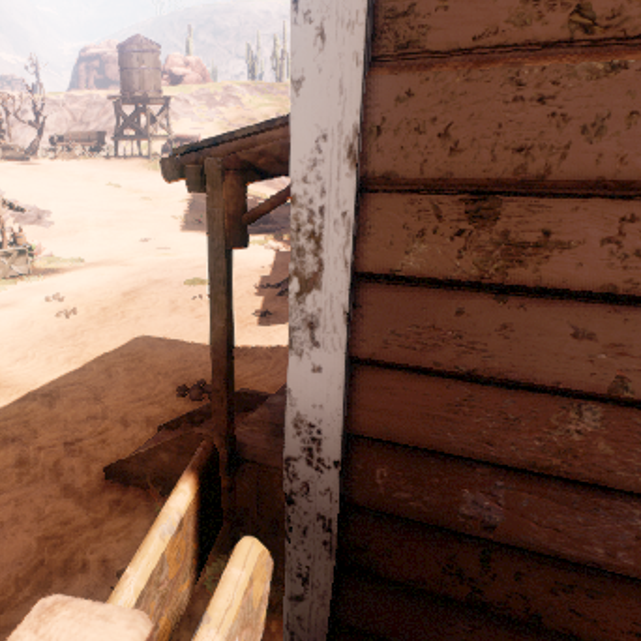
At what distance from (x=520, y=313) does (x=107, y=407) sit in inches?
322

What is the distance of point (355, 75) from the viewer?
52.6 inches

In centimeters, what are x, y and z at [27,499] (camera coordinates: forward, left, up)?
(623, 334, -204)

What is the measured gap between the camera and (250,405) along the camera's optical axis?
23.5 feet

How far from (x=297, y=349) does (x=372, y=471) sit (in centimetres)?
39

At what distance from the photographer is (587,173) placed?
127 cm

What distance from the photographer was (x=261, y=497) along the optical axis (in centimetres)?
553

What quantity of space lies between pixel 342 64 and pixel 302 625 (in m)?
1.56

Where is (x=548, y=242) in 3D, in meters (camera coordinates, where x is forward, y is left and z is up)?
(1.34, -0.45, 0.15)

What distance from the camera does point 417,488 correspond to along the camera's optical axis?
5.20 ft

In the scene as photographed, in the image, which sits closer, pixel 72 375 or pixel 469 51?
pixel 469 51

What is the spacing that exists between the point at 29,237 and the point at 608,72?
24809mm

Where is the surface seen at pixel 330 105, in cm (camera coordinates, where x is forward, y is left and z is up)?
(137, -1, 46)

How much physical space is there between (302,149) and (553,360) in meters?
0.72

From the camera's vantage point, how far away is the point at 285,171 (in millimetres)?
6295

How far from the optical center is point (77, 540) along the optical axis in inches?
222

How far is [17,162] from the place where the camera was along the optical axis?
32.6m

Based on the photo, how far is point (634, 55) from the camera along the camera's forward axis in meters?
1.21

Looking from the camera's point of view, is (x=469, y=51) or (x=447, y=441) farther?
(x=447, y=441)

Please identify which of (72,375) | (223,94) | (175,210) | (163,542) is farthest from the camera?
(223,94)

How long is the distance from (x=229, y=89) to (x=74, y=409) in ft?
162

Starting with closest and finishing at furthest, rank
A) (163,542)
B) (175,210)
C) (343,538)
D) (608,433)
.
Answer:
1. (163,542)
2. (608,433)
3. (343,538)
4. (175,210)

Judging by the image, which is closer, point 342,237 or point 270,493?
point 342,237
